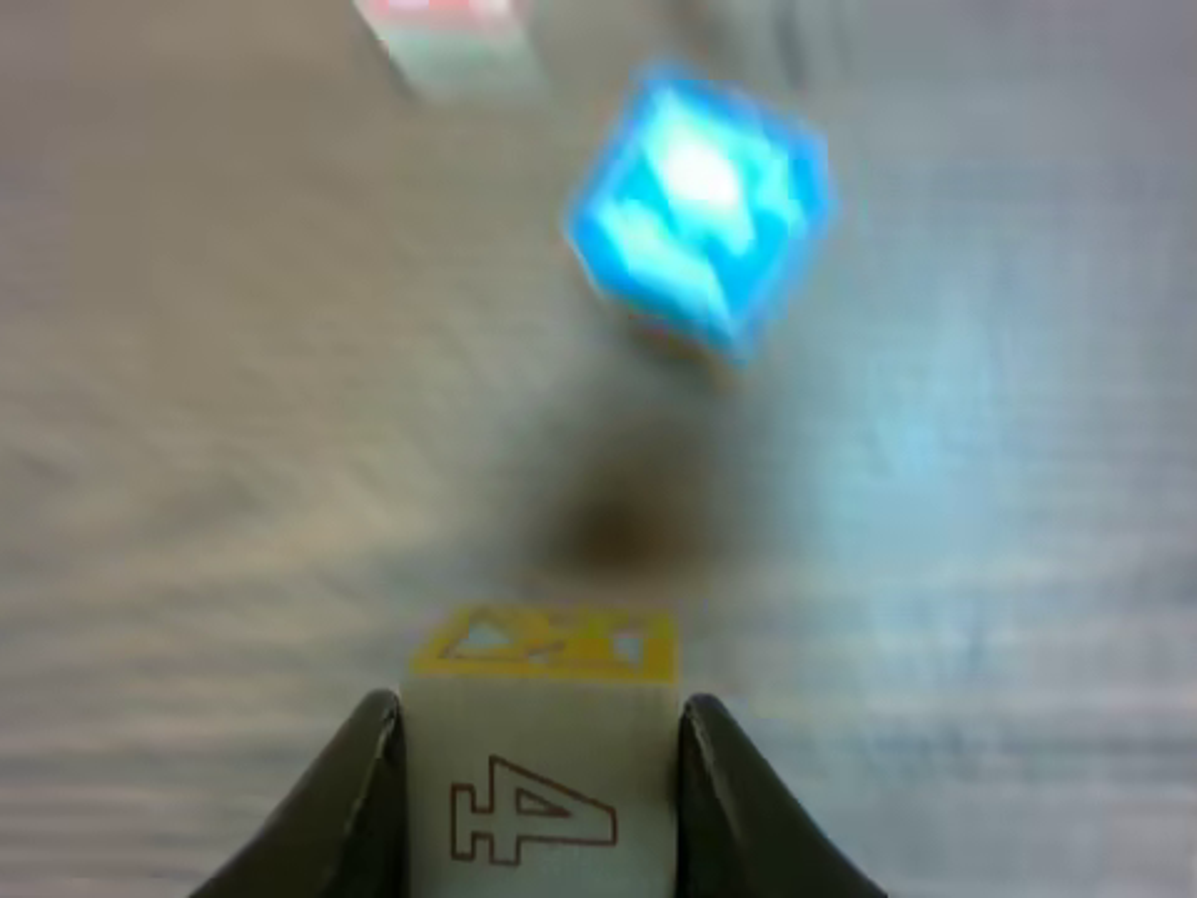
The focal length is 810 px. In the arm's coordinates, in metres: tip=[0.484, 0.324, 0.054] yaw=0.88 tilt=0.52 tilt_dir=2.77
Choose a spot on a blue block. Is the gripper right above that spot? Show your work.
Blue block: pixel (699, 193)
Where the gripper would land: (539, 742)
Gap right in the image ≈ 0.020 m
Gap up in the image ≈ 0.073 m
Image right, in the arm's axes = (cos(yaw), sin(yaw)) = (cos(0.88), sin(0.88)) = (0.637, 0.771)
Image up, in the arm's axes = (-sin(yaw), cos(yaw)) = (-0.771, 0.637)
Move = gap right × image right + gap up × image up = 0.020 × (0.637, 0.771) + 0.073 × (-0.771, 0.637) = (-0.044, 0.062) m
Goal = tip + move = (0.484, 0.324) + (-0.044, 0.062) = (0.440, 0.386) m
Distance to move = √((-0.044)² + 0.062²) = 0.076 m
Lined up (within 0.02 m)? 0.076 ≥ 0.02, so no
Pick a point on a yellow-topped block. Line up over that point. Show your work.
Yellow-topped block: pixel (547, 796)
Where the gripper would land: (539, 742)
Gap right in the image ≈ 0.003 m
Gap up in the image ≈ -0.002 m
Image right, in the arm's axes = (cos(yaw), sin(yaw)) = (cos(0.88), sin(0.88)) = (0.637, 0.771)
Image up, in the arm's axes = (-sin(yaw), cos(yaw)) = (-0.771, 0.637)
Move = gap right × image right + gap up × image up = 0.003 × (0.637, 0.771) + (-0.002) × (-0.771, 0.637) = (0.003, 0.001) m
Goal = tip + move = (0.484, 0.324) + (0.003, 0.001) = (0.487, 0.325) m
Distance to move = √(0.003² + 0.001²) = 0.003 m
Already lined up (within 0.02 m)? 0.003 < 0.02, so yes
